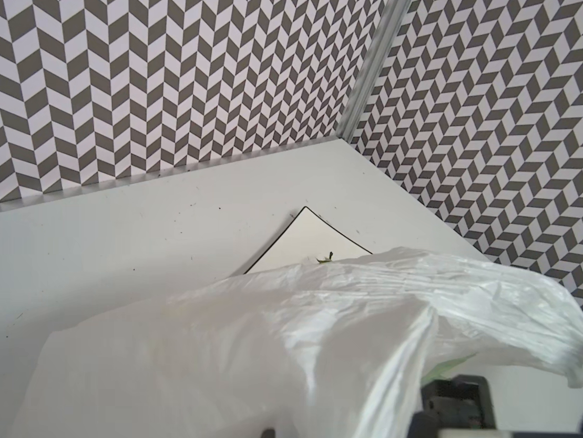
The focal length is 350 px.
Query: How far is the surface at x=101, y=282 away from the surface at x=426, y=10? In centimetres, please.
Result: 73.1 centimetres.
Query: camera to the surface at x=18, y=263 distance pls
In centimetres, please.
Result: 36.8 centimetres.
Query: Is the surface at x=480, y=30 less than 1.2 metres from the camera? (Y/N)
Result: Y.
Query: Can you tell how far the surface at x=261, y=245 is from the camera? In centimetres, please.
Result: 52.1 centimetres.
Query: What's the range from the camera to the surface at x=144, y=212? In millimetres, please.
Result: 486 millimetres.
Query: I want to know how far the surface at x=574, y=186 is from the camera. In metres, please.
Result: 0.636 metres.
